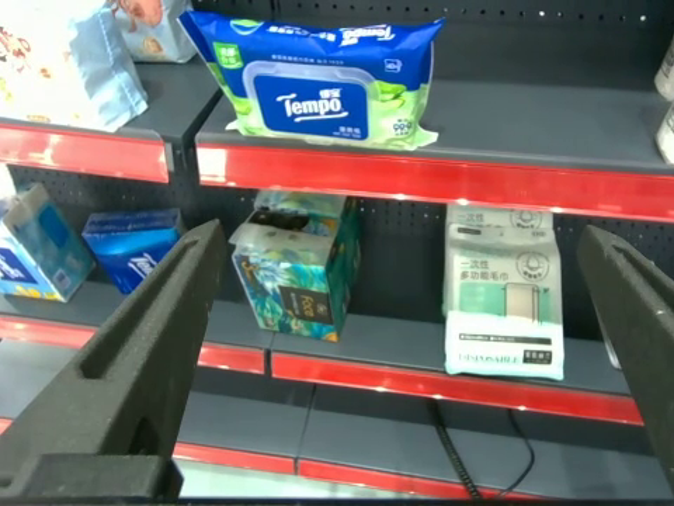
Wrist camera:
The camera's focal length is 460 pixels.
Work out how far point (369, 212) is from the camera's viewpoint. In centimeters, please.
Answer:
78.1 cm from the camera.
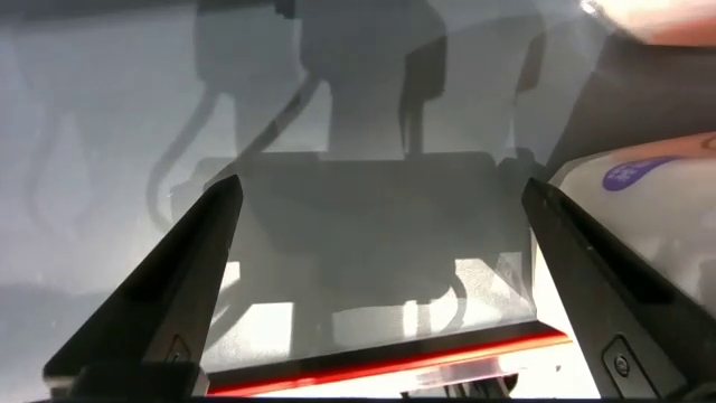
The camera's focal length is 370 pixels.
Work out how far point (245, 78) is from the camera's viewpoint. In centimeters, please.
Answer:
12.1 cm from the camera.
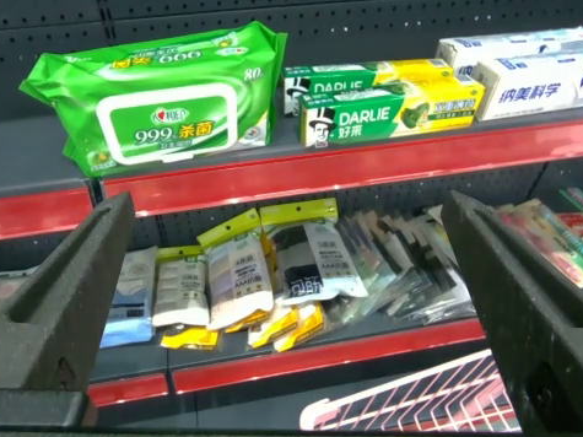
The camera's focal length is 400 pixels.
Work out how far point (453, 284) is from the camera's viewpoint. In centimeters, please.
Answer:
111.5 cm from the camera.
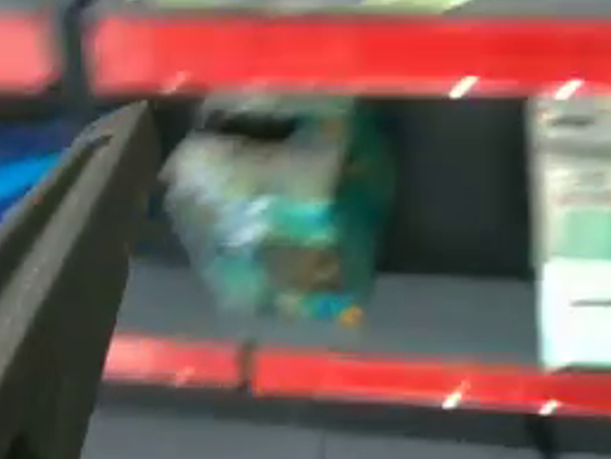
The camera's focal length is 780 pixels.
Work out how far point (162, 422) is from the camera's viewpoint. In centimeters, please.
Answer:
105.9 cm from the camera.
